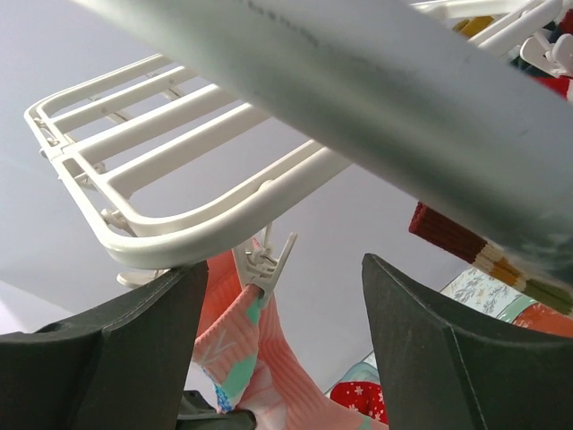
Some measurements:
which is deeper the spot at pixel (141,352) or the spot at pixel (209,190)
the spot at pixel (209,190)
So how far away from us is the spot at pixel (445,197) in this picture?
approximately 10.8 centimetres
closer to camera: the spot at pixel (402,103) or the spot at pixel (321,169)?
the spot at pixel (402,103)
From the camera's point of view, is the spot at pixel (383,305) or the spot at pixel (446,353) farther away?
the spot at pixel (383,305)
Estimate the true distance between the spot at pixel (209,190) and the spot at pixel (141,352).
approximately 64.2 centimetres
